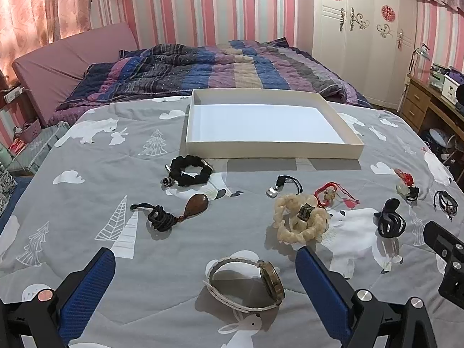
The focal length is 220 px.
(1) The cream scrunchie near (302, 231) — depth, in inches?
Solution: 9.1
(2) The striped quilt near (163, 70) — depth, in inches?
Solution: 59.8
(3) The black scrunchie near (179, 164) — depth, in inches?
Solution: 13.3
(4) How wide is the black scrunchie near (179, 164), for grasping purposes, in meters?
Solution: 0.062
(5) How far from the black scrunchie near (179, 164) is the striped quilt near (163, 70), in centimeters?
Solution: 149.1
